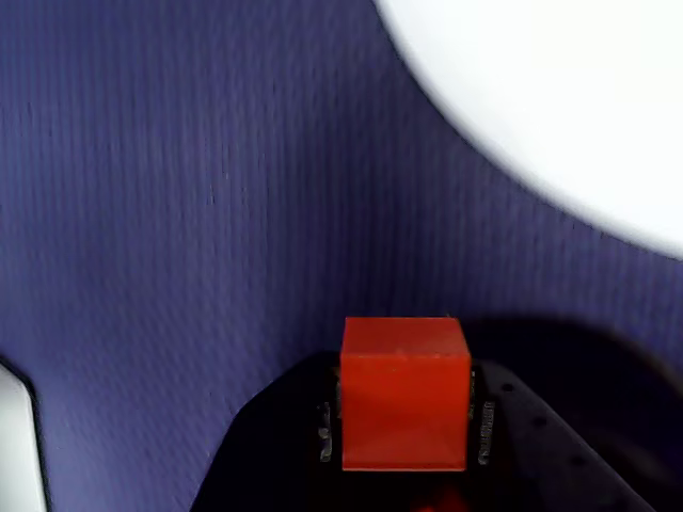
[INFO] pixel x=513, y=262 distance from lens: 179 millimetres
